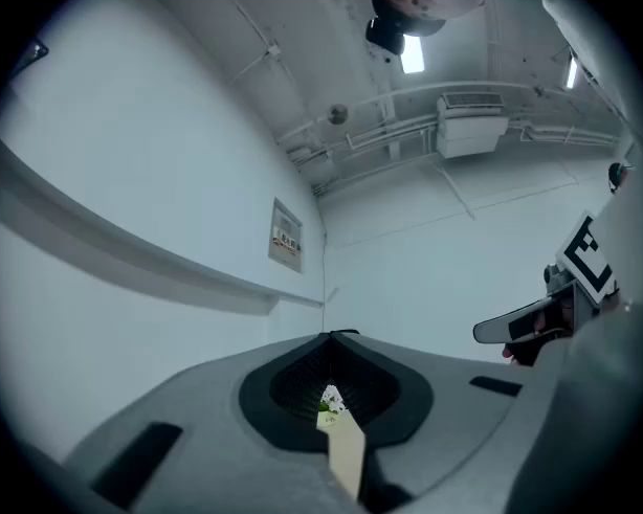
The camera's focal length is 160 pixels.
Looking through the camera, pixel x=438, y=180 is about 1.64m away.
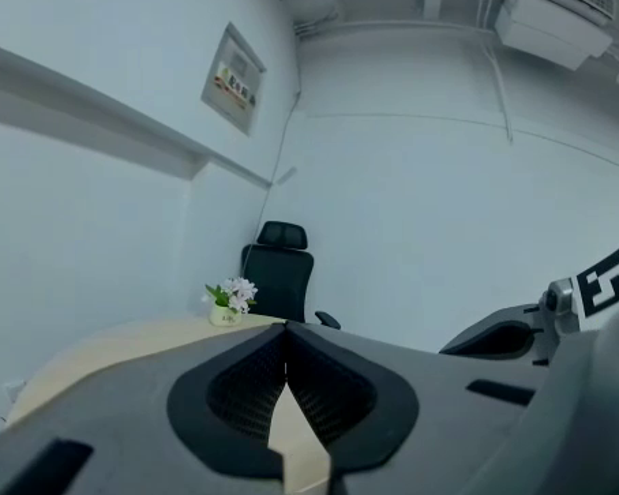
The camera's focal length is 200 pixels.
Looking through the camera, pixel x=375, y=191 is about 1.42m away.
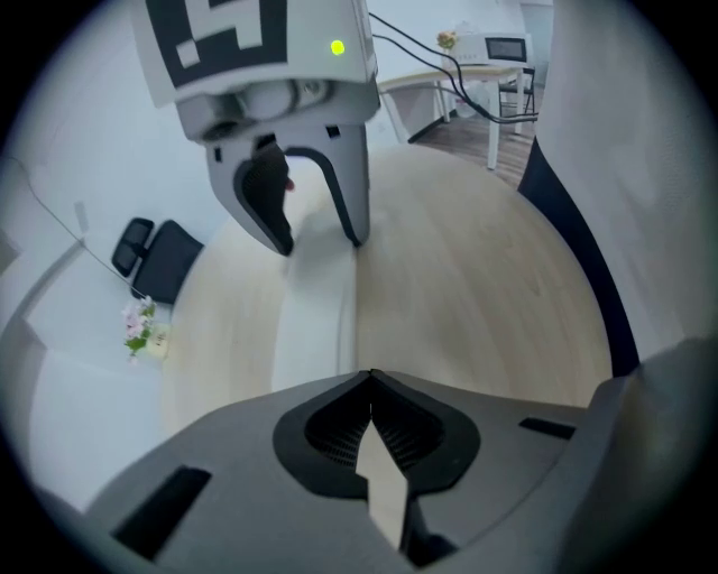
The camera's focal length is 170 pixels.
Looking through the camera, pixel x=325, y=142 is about 0.08m away.
